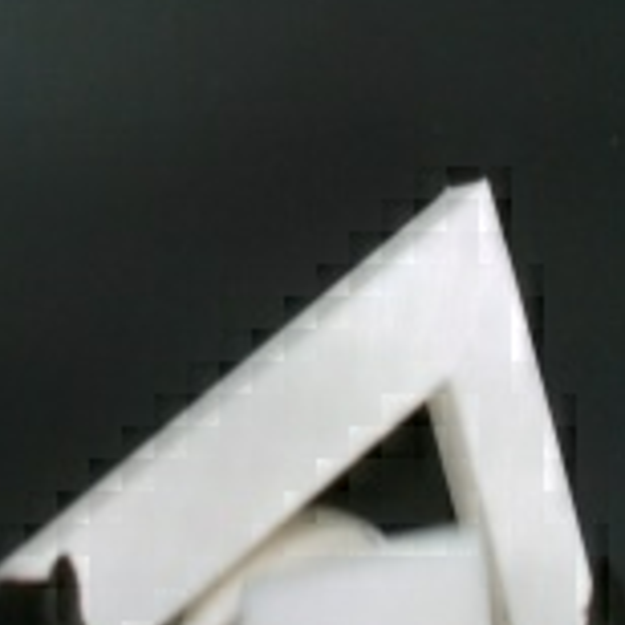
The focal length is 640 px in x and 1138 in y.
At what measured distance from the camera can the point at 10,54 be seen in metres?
0.165

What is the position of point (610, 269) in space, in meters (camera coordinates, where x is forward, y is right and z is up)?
(0.190, 0.086, 0.007)

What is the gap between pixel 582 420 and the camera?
190 millimetres

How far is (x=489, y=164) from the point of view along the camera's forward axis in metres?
0.184

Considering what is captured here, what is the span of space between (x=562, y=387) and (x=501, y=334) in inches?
1.72

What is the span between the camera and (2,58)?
16.5 centimetres

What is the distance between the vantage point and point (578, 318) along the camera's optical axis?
18.9 centimetres

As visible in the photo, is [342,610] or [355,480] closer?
[342,610]

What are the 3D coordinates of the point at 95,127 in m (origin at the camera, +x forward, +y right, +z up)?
(0.169, -0.058, 0.028)

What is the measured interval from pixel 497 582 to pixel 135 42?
0.122m

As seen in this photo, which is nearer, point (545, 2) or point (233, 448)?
point (233, 448)

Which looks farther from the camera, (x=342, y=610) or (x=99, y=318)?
(x=99, y=318)

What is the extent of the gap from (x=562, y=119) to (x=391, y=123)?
5.0cm

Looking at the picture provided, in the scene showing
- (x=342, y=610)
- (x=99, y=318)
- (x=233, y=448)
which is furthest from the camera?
(x=99, y=318)

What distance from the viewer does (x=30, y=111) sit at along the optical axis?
16.7 cm

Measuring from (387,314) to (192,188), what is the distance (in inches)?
2.28

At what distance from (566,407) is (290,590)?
0.408ft

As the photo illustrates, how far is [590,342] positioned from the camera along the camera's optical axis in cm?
19.0

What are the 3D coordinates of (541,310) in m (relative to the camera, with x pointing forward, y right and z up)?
(0.188, 0.066, 0.000)

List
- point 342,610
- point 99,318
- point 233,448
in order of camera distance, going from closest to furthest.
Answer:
point 342,610, point 233,448, point 99,318

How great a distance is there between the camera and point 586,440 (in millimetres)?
191

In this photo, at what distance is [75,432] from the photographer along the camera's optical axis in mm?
171

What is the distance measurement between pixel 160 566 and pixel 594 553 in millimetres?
126
